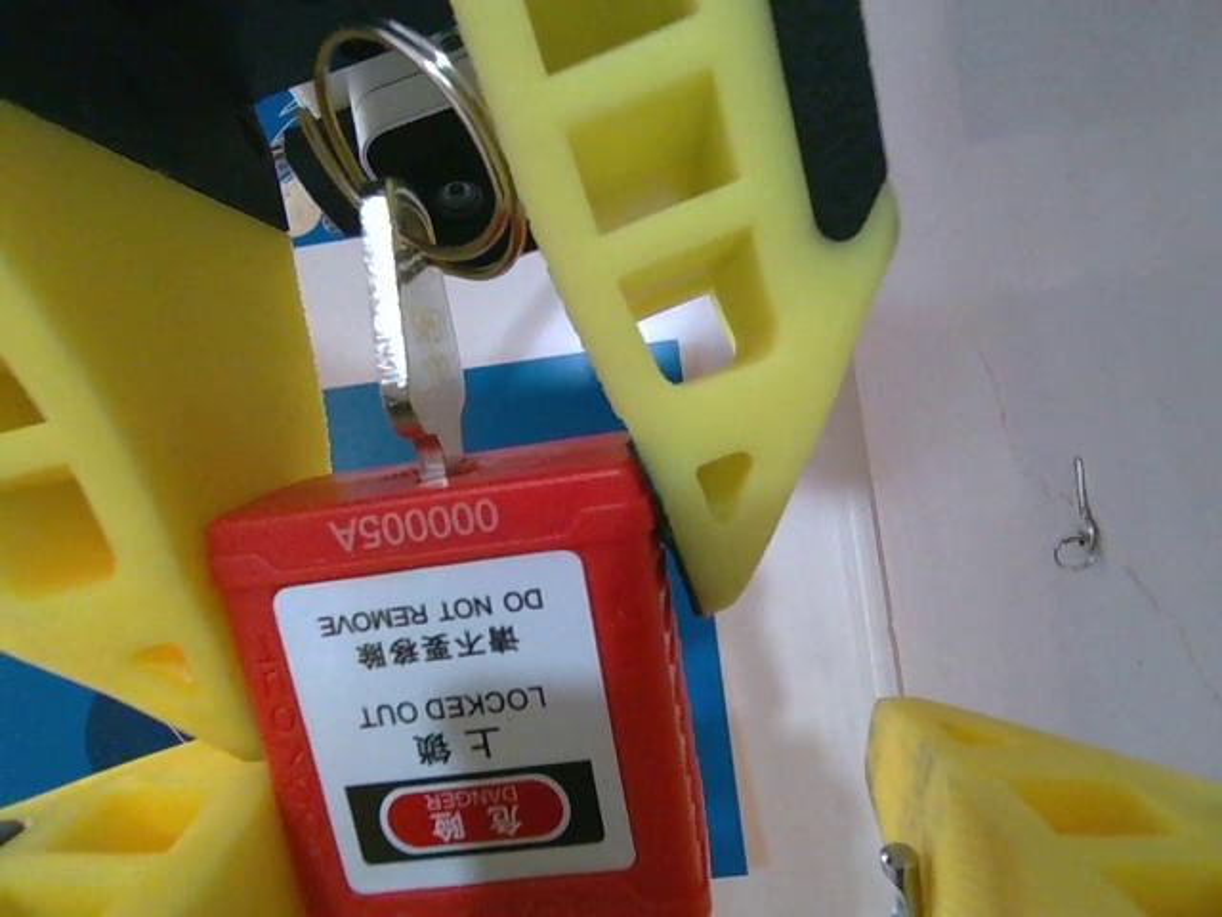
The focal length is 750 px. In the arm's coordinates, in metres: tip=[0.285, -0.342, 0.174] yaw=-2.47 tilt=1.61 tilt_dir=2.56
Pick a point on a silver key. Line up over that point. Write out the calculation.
Silver key: pixel (422, 383)
Spot straight below the gripper: right of the picture
Error right in the picture ≈ -0.050 m
Error up in the picture ≈ -0.010 m
Picture right, in the arm's axes = (cos(yaw), sin(yaw)) = (cos(-2.47), sin(-2.47)) = (-0.783, -0.622)
Picture up, in the arm's axes = (-sin(yaw), cos(yaw)) = (0.622, -0.783)
Move = error right · picture right + error up · picture up = -0.050 · (-0.783, -0.622) + (-0.010) · (0.622, -0.783) = (0.033, 0.039) m
New position = tip + move = (0.285, -0.342) + (0.033, 0.039) = (0.318, -0.303) m
Distance to move = √(0.033² + 0.039²) = 0.051 m
Lined up already (within 0.02 m)? 0.051 ≥ 0.02, so no
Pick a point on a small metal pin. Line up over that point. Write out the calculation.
Small metal pin: pixel (1083, 543)
Spot straight below the gripper: right of the picture
Error right in the picture ≈ 0.143 m, after correcting for the viewing angle (in raw pixels, the point is left of the landing spot)
Error up in the picture ≈ -0.132 m
Picture right, in the arm's axes = (cos(yaw), sin(yaw)) = (cos(-2.47), sin(-2.47)) = (-0.783, -0.622)
Picture up, in the arm's axes = (-sin(yaw), cos(yaw)) = (0.622, -0.783)
Move = error right · picture right + error up · picture up = 0.143 · (-0.783, -0.622) + (-0.132) · (0.622, -0.783) = (-0.194, 0.014) m
New position = tip + move = (0.285, -0.342) + (-0.194, 0.014) = (0.091, -0.328) m
Distance to move = √((-0.194)² + 0.014²) = 0.195 m
Lined up already (within 0.02 m)? 0.195 ≥ 0.02, so no
